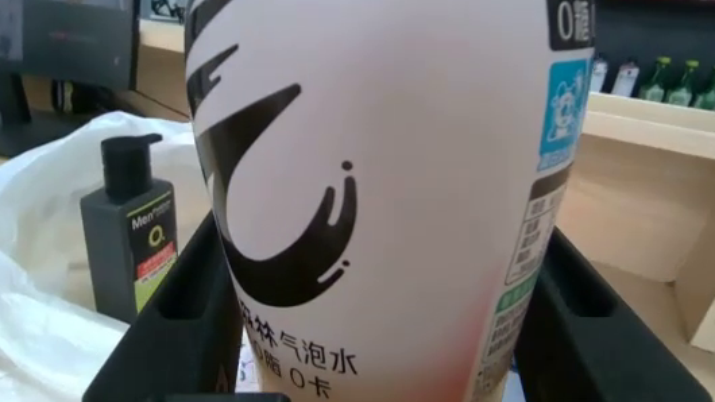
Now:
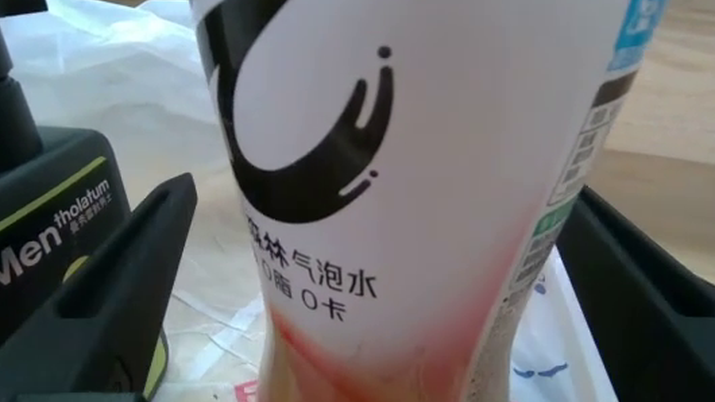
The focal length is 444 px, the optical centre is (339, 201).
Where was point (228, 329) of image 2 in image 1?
hidden
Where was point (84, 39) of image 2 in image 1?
[168, 144]
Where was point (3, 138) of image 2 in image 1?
[143, 189]
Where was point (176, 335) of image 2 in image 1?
hidden
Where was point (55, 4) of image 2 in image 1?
[159, 127]
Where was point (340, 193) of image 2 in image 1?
moved
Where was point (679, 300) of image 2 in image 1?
on the gripper
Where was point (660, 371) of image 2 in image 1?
on the gripper
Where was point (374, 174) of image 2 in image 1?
moved
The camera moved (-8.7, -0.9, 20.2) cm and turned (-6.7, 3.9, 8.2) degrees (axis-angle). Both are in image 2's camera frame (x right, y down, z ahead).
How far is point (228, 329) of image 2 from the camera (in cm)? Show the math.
In image 1: hidden, so can't triangulate
Depth ≈ 18.3 cm
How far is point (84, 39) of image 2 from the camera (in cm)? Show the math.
In image 1: (168, 144)
Lens distortion: small
With the camera's turn undone = (168, 144) rotated by (6.7, -3.9, -8.2) degrees = (118, 117)
Parallax in y = 117 - 39 = 78 px
Pixels from centre = 117 - 201 = -84 px
Depth = (focal length * move down - pixels from centre * move ahead) / parallax = (444 * (-0.9) - (-84) * 20.2) / 78 = (-399.6 - (-1696.8)) / 78 = 1297.2 / 78 = 16.6 cm
